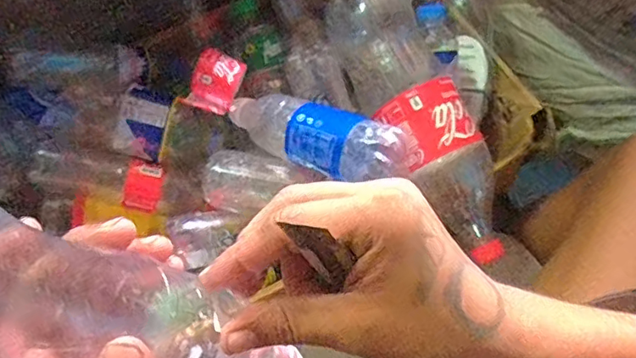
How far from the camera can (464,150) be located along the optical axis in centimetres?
50.9

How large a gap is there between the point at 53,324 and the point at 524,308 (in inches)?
8.18

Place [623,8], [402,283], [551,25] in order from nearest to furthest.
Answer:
1. [402,283]
2. [623,8]
3. [551,25]

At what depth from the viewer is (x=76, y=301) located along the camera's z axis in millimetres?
233

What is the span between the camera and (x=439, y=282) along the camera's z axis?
0.737 feet

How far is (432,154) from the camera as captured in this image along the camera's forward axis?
51.2cm

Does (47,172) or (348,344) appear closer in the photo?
(348,344)

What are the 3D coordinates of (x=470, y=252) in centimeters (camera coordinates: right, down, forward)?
(15.4, 7.4, 54.4)

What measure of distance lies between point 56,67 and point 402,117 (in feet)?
1.22

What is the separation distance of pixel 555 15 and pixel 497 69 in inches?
4.62

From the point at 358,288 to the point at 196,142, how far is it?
0.38 m

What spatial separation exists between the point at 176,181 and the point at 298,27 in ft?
0.71

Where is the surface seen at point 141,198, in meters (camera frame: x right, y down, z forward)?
(-0.187, 0.021, 0.571)

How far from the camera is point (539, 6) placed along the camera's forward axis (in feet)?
2.27

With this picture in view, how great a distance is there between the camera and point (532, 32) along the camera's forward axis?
0.71 metres

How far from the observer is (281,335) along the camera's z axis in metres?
0.23

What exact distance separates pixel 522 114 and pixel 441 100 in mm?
175

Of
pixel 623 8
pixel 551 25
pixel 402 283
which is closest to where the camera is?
pixel 402 283

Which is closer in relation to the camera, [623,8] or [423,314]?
[423,314]

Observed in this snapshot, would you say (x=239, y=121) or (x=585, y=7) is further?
(x=585, y=7)

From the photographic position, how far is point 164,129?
54.4 cm

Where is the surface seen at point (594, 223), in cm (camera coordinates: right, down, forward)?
(28.1, 4.5, 54.9)

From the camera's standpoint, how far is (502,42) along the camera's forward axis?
2.435 feet
